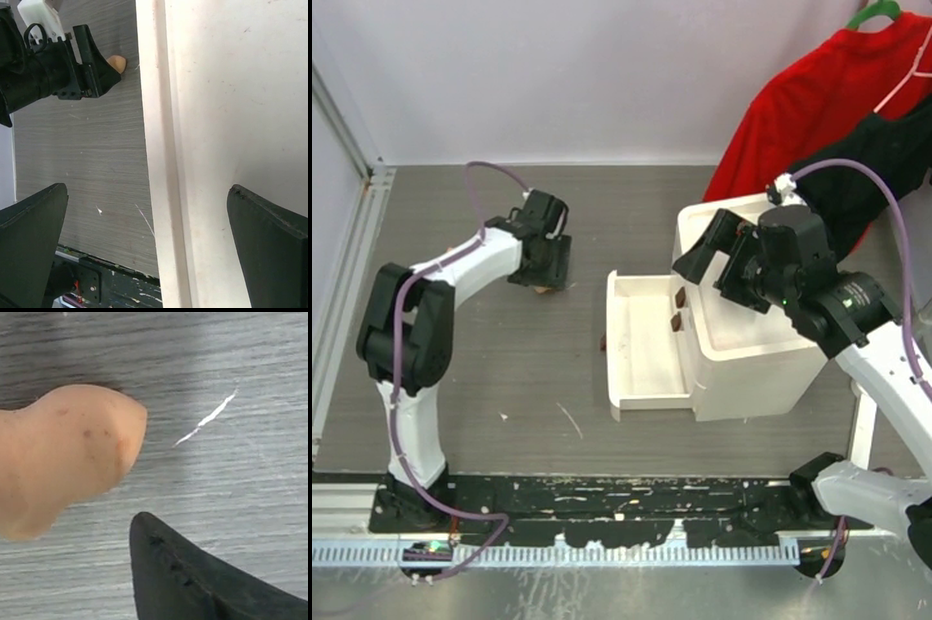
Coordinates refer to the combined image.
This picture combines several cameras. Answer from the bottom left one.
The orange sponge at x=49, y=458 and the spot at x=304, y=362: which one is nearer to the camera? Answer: That's the orange sponge at x=49, y=458.
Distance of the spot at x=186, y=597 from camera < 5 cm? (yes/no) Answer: No
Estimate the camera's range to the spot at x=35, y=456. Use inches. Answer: It's about 5.1 in away.
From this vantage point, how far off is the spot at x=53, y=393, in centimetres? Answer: Roughly 13.8 cm.
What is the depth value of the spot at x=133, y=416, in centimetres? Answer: Roughly 14.1 cm.
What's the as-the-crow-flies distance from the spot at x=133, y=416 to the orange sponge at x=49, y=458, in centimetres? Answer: That's roughly 2.6 cm.
